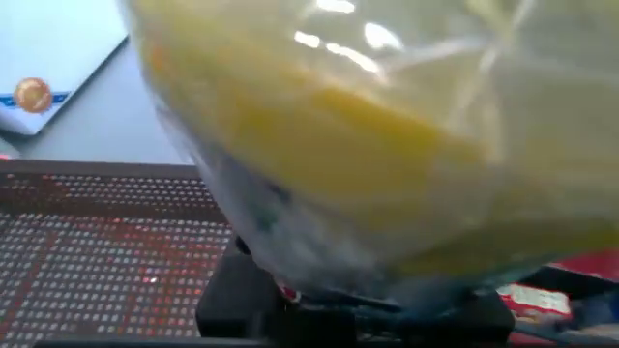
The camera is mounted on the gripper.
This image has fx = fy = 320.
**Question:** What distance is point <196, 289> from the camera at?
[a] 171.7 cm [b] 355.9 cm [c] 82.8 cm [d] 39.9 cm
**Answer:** d

